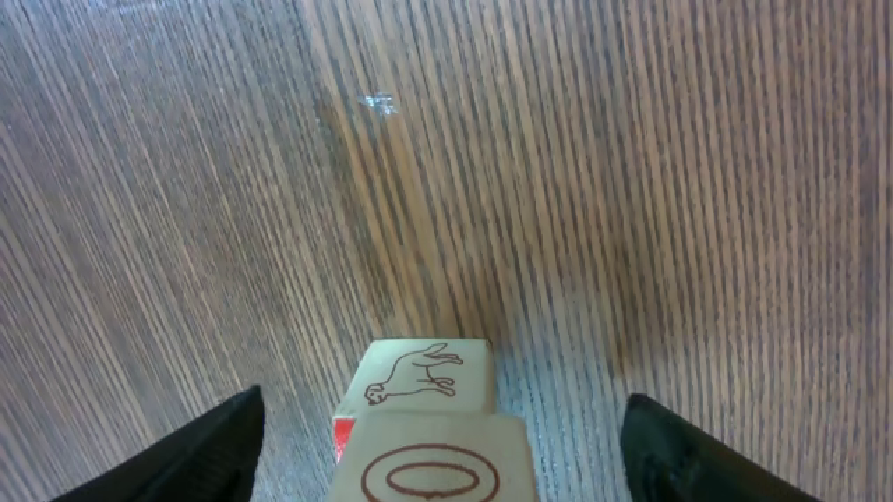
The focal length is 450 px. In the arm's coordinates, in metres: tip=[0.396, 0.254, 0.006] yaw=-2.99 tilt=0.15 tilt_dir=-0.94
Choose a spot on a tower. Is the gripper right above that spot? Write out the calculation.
Tower: at (429, 446)
Going straight down, the gripper lands at: (446, 370)
Offset right in the picture ≈ 0.000 m
Offset up in the picture ≈ 0.011 m (measured in the arm's xy plane; from this camera angle, the point appears below the landing spot)
Picture right, in the arm's axes = (cos(yaw), sin(yaw)) = (cos(-2.99), sin(-2.99)) = (-0.989, -0.151)
Picture up, in the arm's axes = (-sin(yaw), cos(yaw)) = (0.151, -0.989)
Move = offset right × picture right + offset up × picture up = 0.000 × (-0.989, -0.151) + 0.011 × (0.151, -0.989) = (0.002, -0.011) m
New position = tip + move = (0.396, 0.254) + (0.002, -0.011) = (0.398, 0.243) m
Distance to move = √(0.002² + (-0.011)²) = 0.011 m
Lined up (within 0.02 m)? 0.011 < 0.02, so yes
